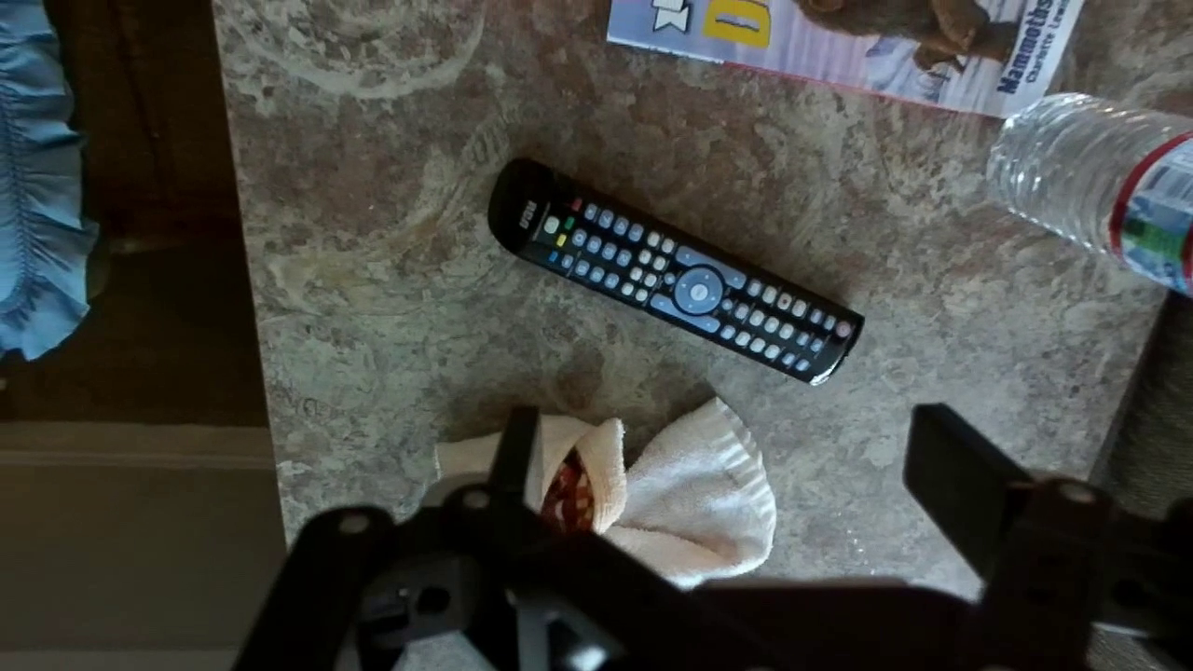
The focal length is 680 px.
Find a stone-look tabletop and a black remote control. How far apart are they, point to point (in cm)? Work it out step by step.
Stone-look tabletop: pixel (392, 373), depth ≈ 39.7 cm
Black remote control: pixel (677, 271), depth ≈ 35.3 cm
Offset in the image plane ≈ 16.9 cm
Depth offset = 39.7 − 35.3 = 4.4 cm
Total distance = √(offset in the image plane² + depth offset²) = √(16.9² + 4.4²) = 17.5 cm
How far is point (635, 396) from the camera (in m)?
0.414
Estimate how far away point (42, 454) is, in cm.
95.9
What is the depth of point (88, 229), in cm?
45.7
